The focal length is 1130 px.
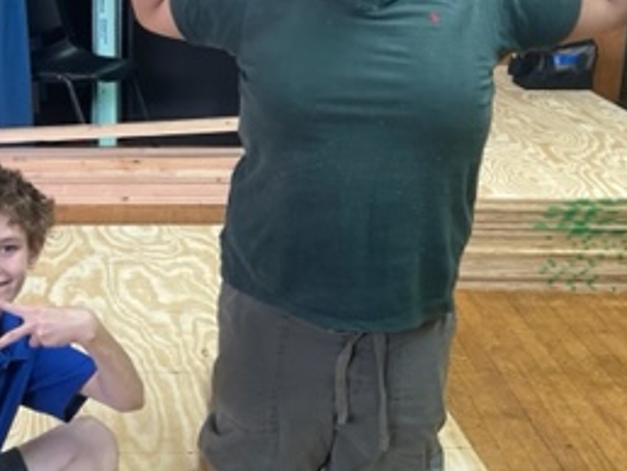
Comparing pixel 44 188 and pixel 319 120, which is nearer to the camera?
pixel 319 120

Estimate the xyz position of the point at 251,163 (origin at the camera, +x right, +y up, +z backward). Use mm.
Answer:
(-125, 142, -2252)

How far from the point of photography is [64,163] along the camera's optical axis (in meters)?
4.44

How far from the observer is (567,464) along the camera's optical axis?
2.97 meters

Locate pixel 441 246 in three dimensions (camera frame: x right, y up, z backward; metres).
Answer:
(0.24, -0.02, -2.23)

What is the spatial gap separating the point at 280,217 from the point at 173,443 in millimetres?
739

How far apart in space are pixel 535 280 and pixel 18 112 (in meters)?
2.24

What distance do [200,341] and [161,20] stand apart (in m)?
1.23

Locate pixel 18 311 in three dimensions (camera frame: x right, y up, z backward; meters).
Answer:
(-0.47, -0.12, -1.74)

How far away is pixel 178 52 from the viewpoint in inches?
264

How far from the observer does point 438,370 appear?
7.69ft

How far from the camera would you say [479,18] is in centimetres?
213

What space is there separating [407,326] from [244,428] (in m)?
0.43

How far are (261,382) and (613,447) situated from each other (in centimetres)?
118

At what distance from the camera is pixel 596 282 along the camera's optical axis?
4.17 m

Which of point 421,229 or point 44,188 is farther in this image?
point 44,188

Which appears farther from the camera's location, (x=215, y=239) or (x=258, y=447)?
(x=215, y=239)

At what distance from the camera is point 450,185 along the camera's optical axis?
218cm

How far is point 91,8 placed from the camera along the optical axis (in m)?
7.52

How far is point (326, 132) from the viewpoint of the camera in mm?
2123

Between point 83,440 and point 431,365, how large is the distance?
2.37 ft
